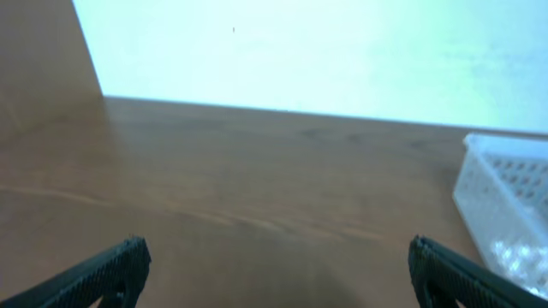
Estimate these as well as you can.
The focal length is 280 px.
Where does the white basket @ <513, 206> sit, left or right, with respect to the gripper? right
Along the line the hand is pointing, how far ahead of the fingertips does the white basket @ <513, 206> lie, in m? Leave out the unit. 0.128
